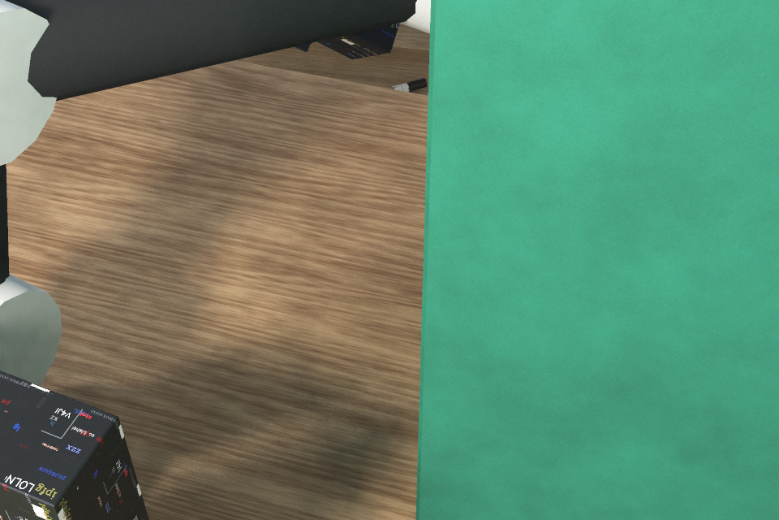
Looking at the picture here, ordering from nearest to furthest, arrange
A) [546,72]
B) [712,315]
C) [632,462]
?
1. [546,72]
2. [712,315]
3. [632,462]

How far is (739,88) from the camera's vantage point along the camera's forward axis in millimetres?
398

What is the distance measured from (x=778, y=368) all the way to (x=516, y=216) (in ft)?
0.423

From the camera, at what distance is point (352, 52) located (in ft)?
3.549

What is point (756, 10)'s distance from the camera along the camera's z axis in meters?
0.375

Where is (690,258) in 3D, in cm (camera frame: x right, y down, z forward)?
(11.5, 0.0, 46.1)

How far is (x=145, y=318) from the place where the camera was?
3.427ft

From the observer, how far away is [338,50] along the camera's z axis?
1090mm

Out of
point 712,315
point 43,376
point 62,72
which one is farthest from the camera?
point 43,376

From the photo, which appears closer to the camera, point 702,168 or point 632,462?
point 702,168

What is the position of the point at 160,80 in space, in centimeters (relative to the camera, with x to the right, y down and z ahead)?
(-24.0, -18.7, 125.7)

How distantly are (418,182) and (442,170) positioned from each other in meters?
0.697

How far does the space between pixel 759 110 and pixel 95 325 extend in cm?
74.9

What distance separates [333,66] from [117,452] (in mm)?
1756

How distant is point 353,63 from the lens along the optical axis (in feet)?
7.605

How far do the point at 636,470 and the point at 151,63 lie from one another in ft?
1.241

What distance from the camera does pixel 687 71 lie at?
0.398m

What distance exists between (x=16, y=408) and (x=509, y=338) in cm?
26.2

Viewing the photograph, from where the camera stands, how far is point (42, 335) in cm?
80.2

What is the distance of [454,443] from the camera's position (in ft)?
1.956

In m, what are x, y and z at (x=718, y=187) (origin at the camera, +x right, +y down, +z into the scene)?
(0.118, -0.026, 0.431)

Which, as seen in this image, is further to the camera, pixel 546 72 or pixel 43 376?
pixel 43 376
